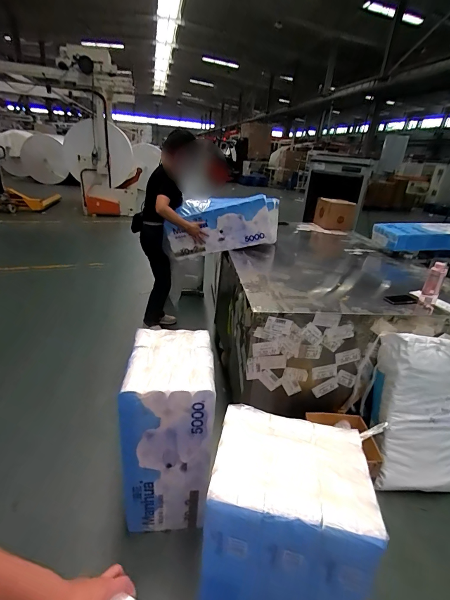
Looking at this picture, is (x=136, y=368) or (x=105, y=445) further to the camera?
(x=105, y=445)

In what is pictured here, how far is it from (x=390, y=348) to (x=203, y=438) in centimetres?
105.2

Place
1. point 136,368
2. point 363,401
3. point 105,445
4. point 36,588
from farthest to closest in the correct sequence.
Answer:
1. point 105,445
2. point 363,401
3. point 136,368
4. point 36,588

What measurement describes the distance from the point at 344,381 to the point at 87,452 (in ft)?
5.742

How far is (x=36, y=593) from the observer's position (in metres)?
0.423

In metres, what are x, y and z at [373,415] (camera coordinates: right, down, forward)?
(0.767, 0.598, 1.659)

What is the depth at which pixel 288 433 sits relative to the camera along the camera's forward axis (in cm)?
90.6

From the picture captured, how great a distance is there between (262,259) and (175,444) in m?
1.808

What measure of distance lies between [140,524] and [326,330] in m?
1.178

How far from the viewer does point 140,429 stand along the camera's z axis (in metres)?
1.110

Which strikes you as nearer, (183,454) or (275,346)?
(183,454)

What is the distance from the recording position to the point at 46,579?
44.1cm

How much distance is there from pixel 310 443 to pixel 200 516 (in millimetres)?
743

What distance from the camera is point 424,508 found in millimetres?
1597

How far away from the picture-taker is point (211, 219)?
7.724 feet

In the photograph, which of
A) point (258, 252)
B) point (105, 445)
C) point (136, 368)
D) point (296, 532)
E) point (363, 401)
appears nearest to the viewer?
point (296, 532)

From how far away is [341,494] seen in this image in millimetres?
743

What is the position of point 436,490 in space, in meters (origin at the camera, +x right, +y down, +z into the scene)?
(1.072, 0.963, 1.622)

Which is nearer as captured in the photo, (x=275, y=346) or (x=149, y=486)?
(x=149, y=486)

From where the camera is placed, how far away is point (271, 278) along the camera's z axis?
6.304 ft

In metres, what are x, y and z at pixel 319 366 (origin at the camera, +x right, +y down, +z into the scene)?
(0.492, 0.345, 1.668)

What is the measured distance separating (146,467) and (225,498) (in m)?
0.550

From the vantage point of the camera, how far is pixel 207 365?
3.943ft
